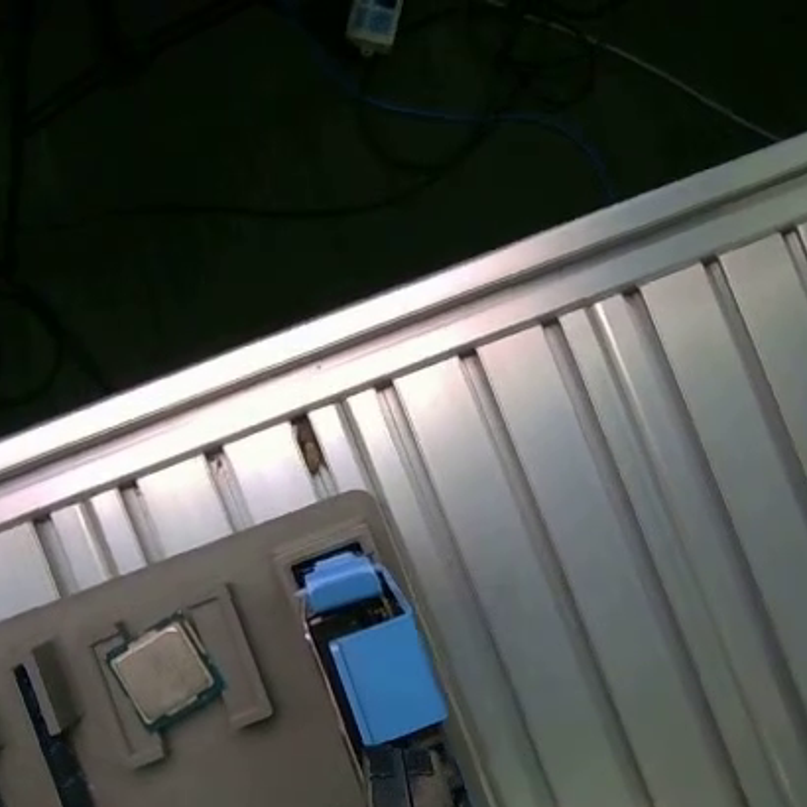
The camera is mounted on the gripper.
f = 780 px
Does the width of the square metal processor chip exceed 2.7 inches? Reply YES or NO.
NO

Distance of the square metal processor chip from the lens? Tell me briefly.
That's 12.4 inches.

